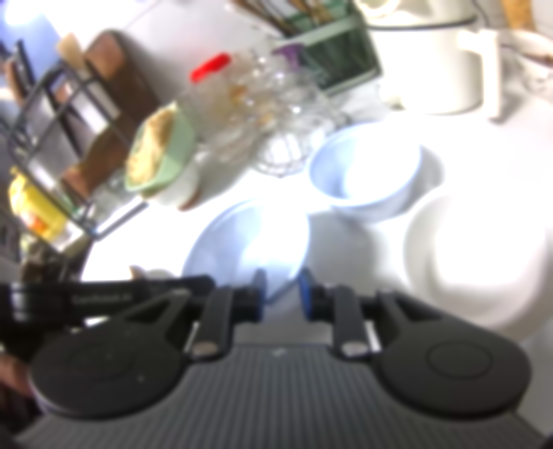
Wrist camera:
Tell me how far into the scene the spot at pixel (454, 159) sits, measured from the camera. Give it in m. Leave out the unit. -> 0.236
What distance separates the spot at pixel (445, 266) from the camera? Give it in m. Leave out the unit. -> 0.175
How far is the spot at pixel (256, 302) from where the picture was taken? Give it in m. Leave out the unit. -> 0.092
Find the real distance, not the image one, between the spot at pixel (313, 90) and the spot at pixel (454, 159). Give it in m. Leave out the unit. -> 0.184
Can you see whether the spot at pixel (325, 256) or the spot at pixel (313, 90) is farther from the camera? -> spot at pixel (313, 90)
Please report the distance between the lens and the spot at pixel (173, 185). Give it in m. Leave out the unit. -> 0.361
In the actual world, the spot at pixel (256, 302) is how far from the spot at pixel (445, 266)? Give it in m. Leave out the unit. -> 0.168
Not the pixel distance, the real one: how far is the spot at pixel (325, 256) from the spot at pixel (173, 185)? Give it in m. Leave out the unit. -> 0.250
